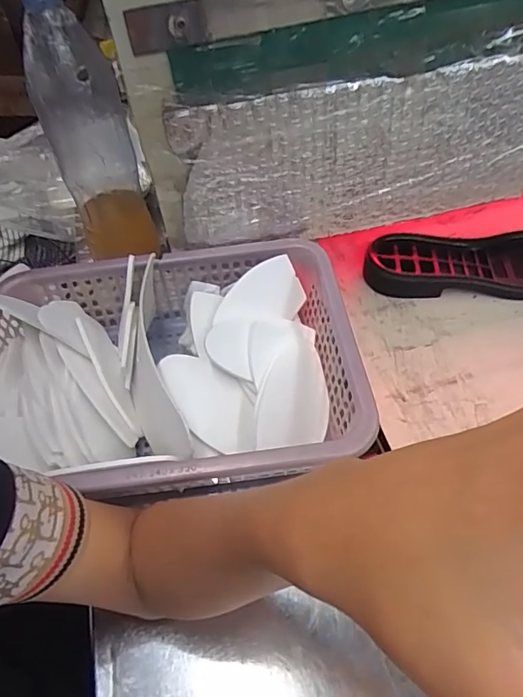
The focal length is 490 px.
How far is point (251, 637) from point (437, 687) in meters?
0.28

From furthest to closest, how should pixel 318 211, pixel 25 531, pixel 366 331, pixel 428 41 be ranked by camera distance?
pixel 366 331, pixel 318 211, pixel 428 41, pixel 25 531

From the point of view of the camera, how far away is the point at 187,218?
0.48 metres

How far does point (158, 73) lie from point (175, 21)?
37 millimetres

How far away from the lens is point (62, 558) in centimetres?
27.1

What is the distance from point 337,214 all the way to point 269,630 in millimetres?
381

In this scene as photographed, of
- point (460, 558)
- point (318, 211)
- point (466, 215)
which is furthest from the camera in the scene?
point (466, 215)

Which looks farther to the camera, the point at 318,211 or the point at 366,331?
the point at 366,331

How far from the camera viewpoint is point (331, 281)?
1.461 feet

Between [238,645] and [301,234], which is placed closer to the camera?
[238,645]

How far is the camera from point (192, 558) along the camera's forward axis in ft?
0.82

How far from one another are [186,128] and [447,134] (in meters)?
0.24

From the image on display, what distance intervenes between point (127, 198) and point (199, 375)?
255 mm

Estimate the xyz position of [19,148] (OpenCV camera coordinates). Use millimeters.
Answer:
(-331, -274, 669)

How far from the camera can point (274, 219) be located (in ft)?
1.63

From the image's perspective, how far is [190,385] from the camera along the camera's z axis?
0.44m

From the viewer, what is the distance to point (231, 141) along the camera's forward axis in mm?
434

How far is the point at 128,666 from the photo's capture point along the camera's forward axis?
1.112ft

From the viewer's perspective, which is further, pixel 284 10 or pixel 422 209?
pixel 422 209

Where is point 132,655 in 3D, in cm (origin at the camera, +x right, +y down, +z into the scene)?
(-9.0, 21.4, 34.3)

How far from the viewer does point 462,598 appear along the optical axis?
11.2 centimetres

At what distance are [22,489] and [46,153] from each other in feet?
1.89

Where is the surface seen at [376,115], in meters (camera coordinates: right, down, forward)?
(0.102, -0.209, 0.441)
